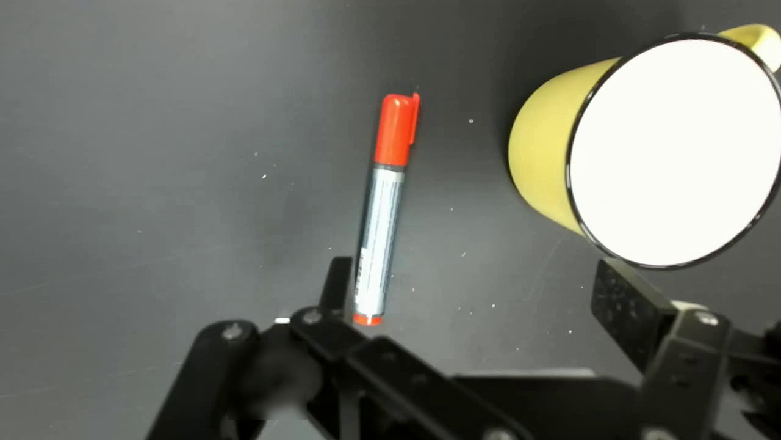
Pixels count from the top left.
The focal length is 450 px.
- If the image is rotated 180 degrees, which side of the red-capped marker seen at x=399, y=106 does the cup seen at x=647, y=133 end up on: right or left?
Options: left | right
- left
- If the robot finishes with the red-capped marker seen at x=399, y=106 and moves on to the cup seen at x=647, y=133, is its sideways motion in the image to the right or left?
Options: right | left
- right
